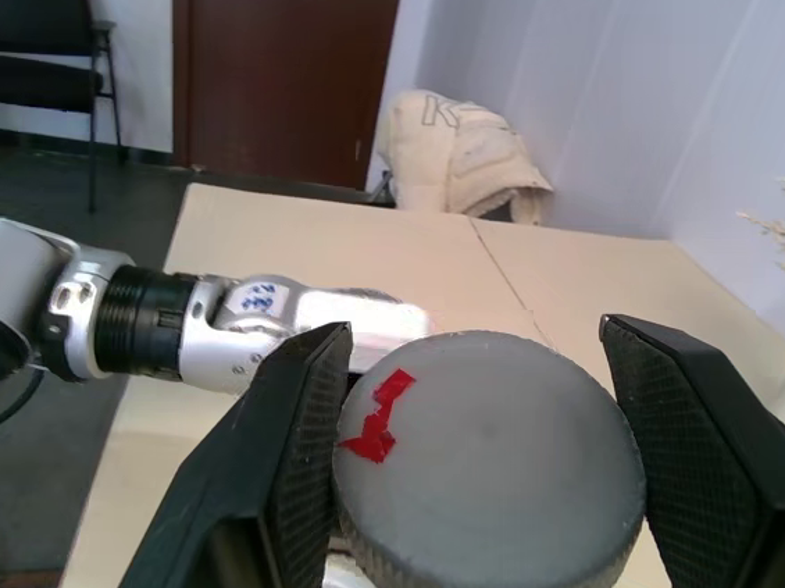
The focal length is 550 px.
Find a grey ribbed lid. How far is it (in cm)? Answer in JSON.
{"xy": [502, 506], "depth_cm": 7.5}
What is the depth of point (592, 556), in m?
0.07
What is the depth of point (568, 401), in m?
0.09
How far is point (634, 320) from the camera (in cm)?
9.8
